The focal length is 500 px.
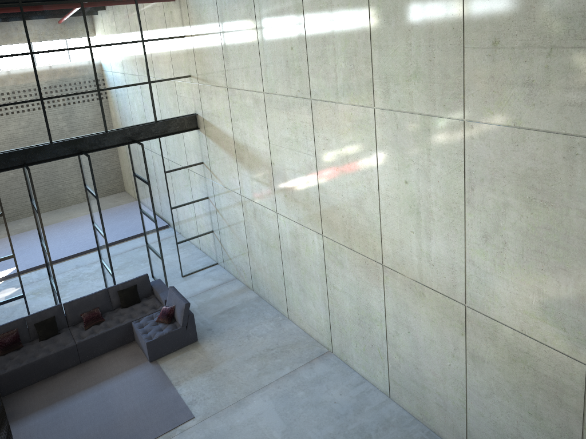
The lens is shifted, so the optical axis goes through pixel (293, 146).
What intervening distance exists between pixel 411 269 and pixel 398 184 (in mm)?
1176

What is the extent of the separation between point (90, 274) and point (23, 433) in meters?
5.15

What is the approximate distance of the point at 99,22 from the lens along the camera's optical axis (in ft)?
33.2

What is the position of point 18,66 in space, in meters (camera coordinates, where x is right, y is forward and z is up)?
(-5.17, 9.44, 1.50)

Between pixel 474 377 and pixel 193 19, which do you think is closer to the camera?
pixel 474 377

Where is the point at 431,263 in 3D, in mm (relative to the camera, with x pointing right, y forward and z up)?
(1747, 6349, -1481)

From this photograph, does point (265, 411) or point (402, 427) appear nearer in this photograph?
point (402, 427)

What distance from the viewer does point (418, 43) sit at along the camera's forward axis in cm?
574

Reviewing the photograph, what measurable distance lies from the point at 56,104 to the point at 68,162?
27.9ft

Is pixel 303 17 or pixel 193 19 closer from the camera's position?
pixel 303 17

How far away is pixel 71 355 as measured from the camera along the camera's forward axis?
9112 mm

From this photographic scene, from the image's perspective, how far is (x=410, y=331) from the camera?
275 inches

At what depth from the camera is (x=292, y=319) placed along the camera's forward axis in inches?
388

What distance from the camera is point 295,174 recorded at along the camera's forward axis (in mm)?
8589

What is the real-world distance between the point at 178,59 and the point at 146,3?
135 centimetres

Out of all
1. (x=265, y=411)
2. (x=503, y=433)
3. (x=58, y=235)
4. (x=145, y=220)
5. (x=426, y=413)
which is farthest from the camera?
(x=58, y=235)

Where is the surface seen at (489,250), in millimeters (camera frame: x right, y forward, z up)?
(2174, 5553, -1156)

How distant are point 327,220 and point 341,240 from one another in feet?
1.38

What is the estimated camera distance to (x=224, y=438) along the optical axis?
730 cm

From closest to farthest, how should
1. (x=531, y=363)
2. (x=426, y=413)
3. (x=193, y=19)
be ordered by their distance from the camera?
(x=531, y=363) → (x=426, y=413) → (x=193, y=19)

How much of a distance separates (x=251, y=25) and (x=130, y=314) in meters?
6.09

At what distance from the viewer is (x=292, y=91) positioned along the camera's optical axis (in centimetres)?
810

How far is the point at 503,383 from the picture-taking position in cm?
581
